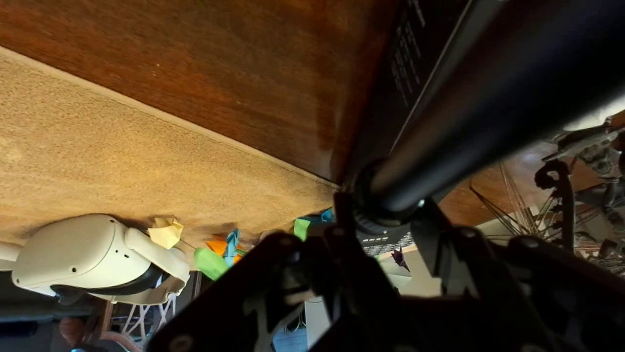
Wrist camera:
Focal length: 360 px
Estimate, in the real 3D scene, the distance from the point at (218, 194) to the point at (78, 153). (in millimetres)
160 mm
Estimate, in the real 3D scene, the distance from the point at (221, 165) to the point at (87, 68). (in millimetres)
163 mm
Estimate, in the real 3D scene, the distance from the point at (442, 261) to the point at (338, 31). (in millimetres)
181 mm
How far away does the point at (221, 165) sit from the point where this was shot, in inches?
15.7 in
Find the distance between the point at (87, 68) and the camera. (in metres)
0.263 m
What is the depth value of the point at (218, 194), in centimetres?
46.5 cm
